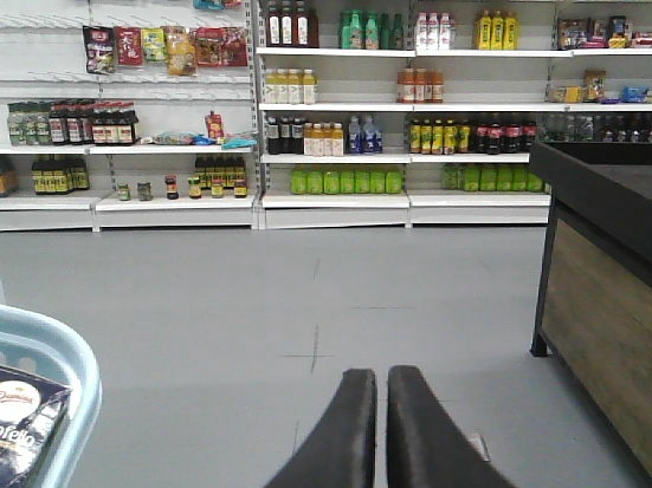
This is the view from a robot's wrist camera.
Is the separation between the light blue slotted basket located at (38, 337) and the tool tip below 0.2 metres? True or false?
False.

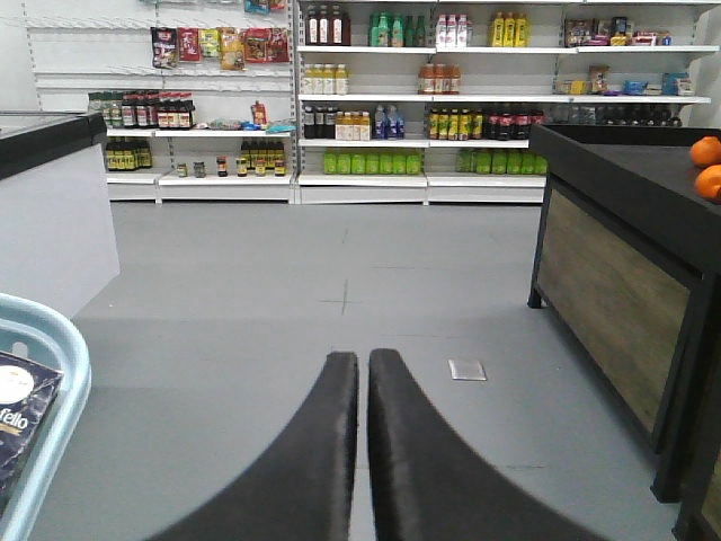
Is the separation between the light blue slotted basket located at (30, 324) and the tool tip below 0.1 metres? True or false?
False.

